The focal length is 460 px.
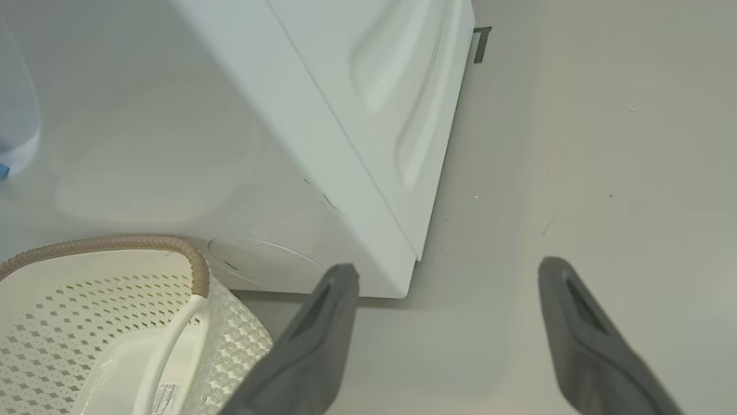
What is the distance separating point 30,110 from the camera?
1.097ft

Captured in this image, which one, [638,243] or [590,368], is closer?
[590,368]

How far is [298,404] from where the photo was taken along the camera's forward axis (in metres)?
0.079

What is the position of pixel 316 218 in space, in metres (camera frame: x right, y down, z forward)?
(-0.034, 0.008, 0.333)

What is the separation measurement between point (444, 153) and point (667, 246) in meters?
0.252

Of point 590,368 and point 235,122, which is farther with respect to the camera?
point 235,122

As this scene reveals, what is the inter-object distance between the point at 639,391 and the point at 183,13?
222 mm

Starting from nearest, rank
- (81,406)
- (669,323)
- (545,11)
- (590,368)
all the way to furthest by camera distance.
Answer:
(590,368)
(669,323)
(81,406)
(545,11)

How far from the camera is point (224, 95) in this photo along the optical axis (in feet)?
0.806

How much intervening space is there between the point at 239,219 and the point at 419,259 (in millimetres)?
172

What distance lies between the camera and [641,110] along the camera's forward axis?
48.0 centimetres

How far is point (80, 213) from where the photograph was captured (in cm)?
42.7

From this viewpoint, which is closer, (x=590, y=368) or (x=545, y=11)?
(x=590, y=368)

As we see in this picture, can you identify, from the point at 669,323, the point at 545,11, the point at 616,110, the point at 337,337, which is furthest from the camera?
the point at 545,11

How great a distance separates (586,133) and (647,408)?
487 millimetres

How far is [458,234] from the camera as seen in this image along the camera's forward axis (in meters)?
0.476

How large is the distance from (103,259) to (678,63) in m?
0.658

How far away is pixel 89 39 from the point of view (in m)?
0.237

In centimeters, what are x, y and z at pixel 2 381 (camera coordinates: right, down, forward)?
(-35.9, 17.2, 50.1)

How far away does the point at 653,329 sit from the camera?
34.5cm

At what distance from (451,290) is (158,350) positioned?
0.812 ft

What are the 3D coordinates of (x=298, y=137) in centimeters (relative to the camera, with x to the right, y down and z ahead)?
(-3.9, -4.1, 28.3)

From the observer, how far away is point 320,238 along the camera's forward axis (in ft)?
1.171
